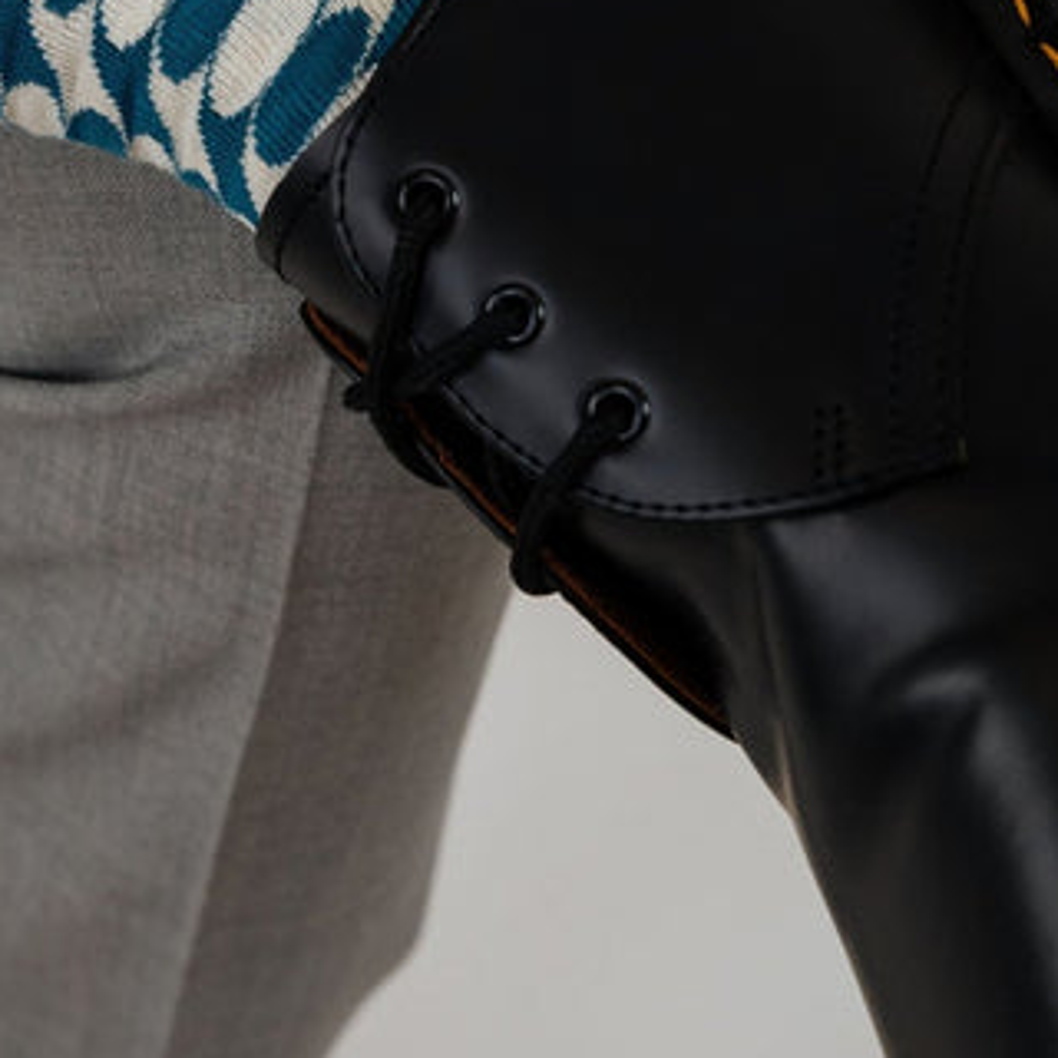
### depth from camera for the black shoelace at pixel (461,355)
That's 21.9 in.

